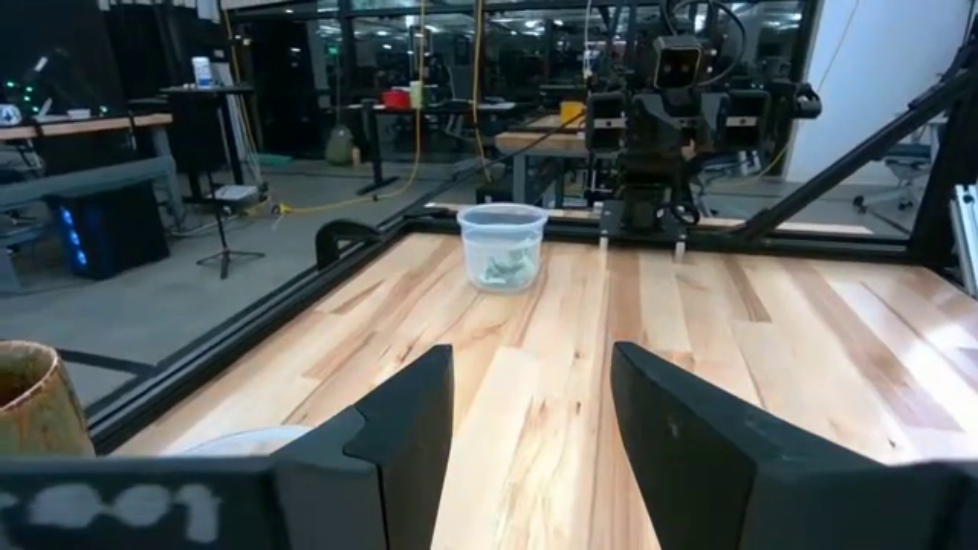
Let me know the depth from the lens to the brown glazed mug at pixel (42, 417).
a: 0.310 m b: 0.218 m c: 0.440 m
b
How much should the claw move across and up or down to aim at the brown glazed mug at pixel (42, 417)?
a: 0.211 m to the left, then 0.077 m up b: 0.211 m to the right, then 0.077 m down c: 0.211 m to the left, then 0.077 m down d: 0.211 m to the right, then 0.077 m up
c
